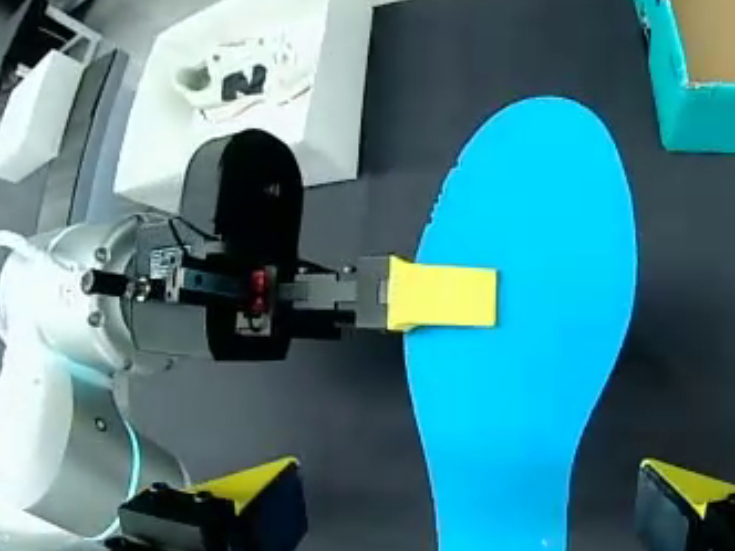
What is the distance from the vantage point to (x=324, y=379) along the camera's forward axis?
599 mm

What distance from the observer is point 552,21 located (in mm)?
538

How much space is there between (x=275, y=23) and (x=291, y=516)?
72.8cm

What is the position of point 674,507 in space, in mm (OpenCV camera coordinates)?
(63, 50, 74)

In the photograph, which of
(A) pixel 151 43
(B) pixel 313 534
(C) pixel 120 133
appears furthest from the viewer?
(A) pixel 151 43

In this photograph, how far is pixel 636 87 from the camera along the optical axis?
47.6cm

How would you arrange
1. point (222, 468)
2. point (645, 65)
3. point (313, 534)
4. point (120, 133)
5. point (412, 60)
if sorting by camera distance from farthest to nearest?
point (120, 133) > point (222, 468) > point (412, 60) > point (313, 534) > point (645, 65)

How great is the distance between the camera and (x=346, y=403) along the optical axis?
22.84 inches

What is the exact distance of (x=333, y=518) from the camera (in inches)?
22.31

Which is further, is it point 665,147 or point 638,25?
point 638,25

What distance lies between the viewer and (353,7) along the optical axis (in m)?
0.602

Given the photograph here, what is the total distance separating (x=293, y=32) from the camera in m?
0.657

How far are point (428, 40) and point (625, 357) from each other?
507mm

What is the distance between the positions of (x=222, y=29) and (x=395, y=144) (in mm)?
373

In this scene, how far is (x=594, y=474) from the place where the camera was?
436 mm

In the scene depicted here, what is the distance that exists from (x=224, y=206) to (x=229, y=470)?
22.02 inches

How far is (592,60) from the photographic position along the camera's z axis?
0.505 m

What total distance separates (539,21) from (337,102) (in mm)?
300

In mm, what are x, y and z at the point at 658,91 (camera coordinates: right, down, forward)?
(328, -225, 437)

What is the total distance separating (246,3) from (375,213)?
0.404 metres

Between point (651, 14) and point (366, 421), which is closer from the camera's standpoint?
point (651, 14)

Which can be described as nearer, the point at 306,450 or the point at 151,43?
the point at 306,450

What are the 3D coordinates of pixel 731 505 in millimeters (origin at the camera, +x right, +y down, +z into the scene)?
(66, 44, 59)
